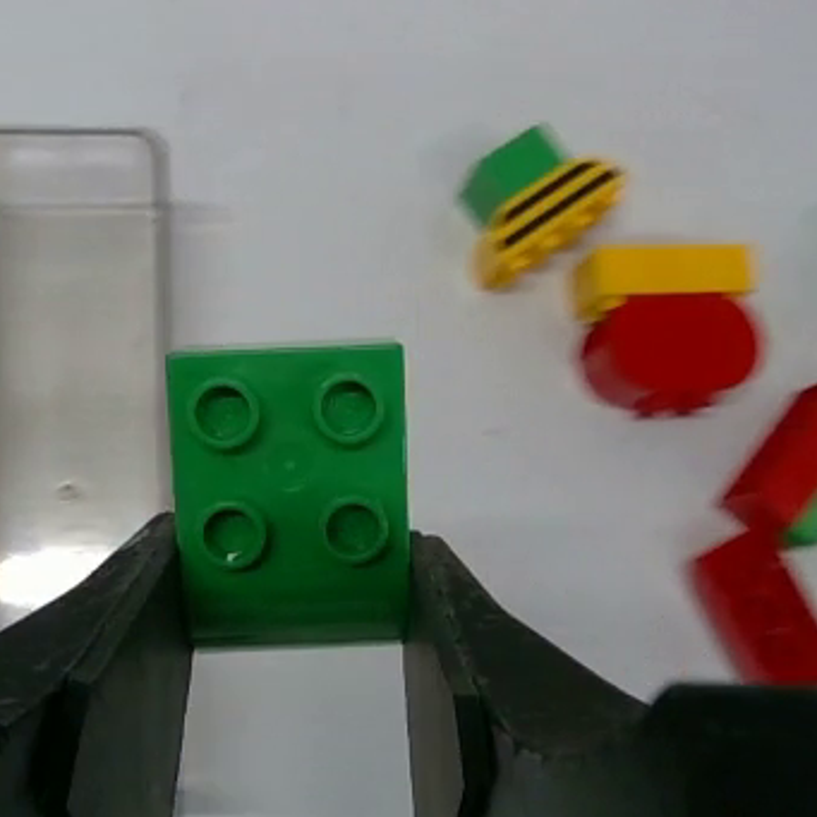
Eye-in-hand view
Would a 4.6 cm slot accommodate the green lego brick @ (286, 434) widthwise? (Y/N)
Y
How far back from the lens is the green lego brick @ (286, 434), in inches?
5.0 in
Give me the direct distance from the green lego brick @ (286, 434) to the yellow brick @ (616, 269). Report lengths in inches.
10.4 in
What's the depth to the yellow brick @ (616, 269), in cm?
35.5 cm
